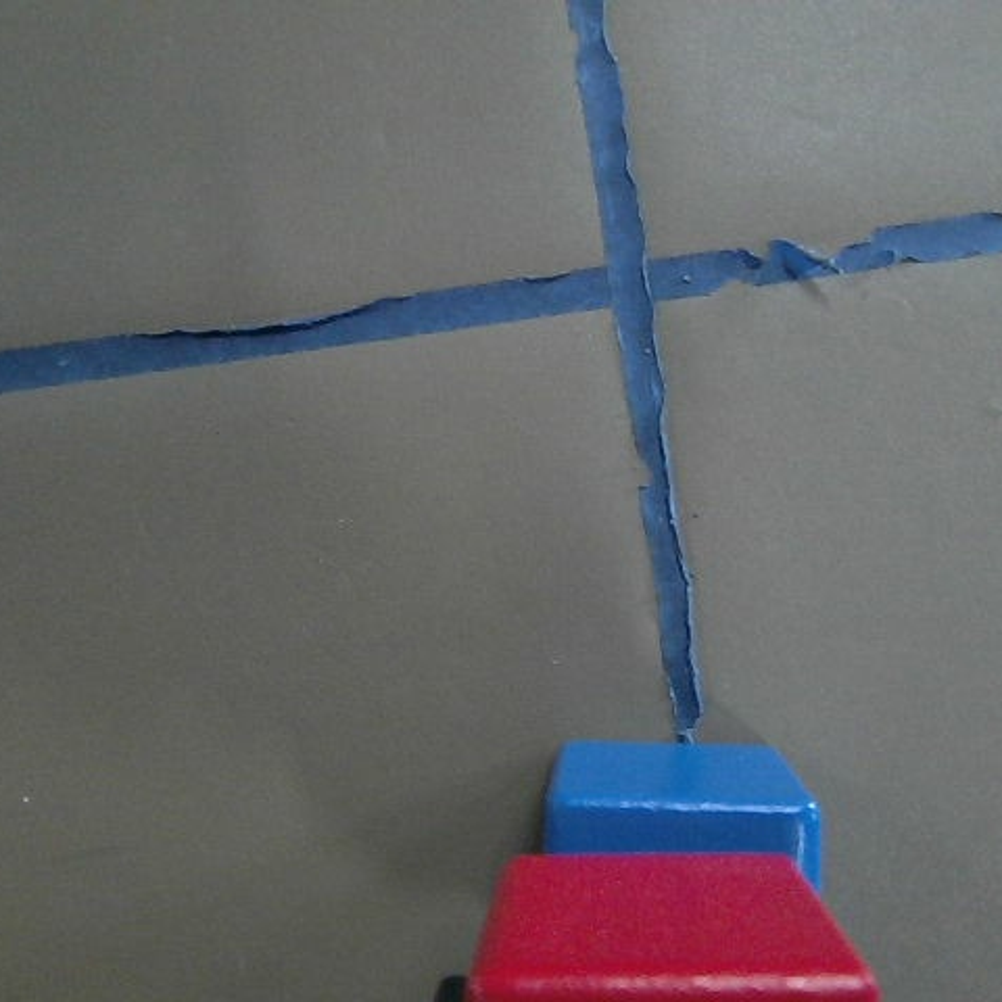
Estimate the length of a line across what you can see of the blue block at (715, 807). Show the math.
Actual size ≈ 5.1 cm
Endpoints: (549, 785), (822, 822)
Size in pixels = √((822 - 549)² + (822 - 785)²) = 275 px
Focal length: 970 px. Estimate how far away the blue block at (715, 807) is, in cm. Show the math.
Distance = focal length · actual size / size in pixels = 970 · 5.1 / 275 = 18.0 cm
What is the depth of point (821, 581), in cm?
22.5
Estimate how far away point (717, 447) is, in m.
0.226
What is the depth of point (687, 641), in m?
0.224
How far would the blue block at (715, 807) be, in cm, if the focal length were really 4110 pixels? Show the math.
Distance = focal length · actual size / size in pixels = 4110 · 5.1 / 275 = 76.2 cm
